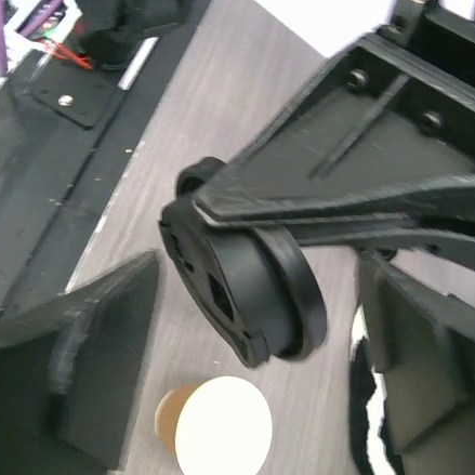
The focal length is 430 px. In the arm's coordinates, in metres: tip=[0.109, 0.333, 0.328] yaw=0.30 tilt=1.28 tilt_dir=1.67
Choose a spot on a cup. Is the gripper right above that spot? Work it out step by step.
Cup: at (214, 425)
Where the gripper would land: (259, 266)
Gap right in the picture: about 0.105 m, after correcting for the viewing angle (in raw pixels, the point is left of the landing spot)
Gap up in the picture: about -0.081 m
Picture right, in the arm's axes = (cos(yaw), sin(yaw)) = (cos(0.30), sin(0.30)) = (0.955, 0.296)
Picture up, in the arm's axes = (-sin(yaw), cos(yaw)) = (-0.296, 0.955)
Move = gap right * picture right + gap up * picture up = 0.105 * (0.955, 0.296) + (-0.081) * (-0.296, 0.955) = (0.124, -0.046) m
Target = tip + move = (0.109, 0.333) + (0.124, -0.046) = (0.233, 0.287) m
Length of the move = sqrt(0.124^2 + (-0.046)^2) = 0.132 m
Lined up (within 0.02 m)? 0.132 >= 0.02, so no
